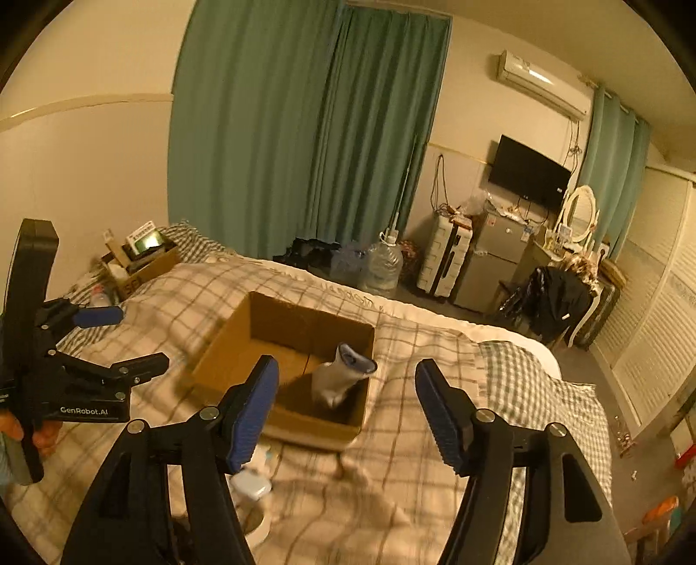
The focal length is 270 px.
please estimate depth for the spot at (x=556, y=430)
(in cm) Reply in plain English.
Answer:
The camera is separated from the spot at (x=556, y=430) by 6.1 cm.
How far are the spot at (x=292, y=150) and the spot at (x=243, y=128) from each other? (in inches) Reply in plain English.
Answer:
The spot at (x=292, y=150) and the spot at (x=243, y=128) sit about 25.7 in from each other.
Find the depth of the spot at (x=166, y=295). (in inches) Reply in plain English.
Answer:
From the viewpoint of this photo, the spot at (x=166, y=295) is 16.7 in away.
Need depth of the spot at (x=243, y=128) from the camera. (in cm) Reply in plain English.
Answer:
Measured from the camera, the spot at (x=243, y=128) is 111.2 cm away.
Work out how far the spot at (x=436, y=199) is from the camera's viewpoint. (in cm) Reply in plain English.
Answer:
The spot at (x=436, y=199) is at a depth of 206.6 cm.
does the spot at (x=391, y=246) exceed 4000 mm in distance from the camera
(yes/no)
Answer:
no
